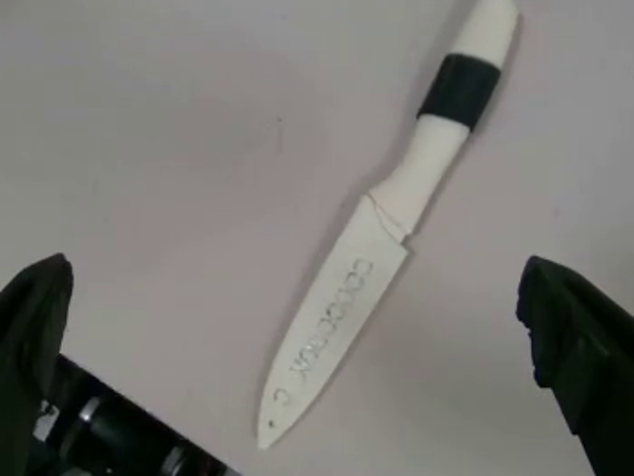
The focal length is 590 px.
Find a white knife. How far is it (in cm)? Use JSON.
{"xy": [362, 262], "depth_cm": 22.4}
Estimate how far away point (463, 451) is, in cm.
23.1
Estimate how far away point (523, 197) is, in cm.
21.4
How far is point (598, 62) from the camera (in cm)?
20.5
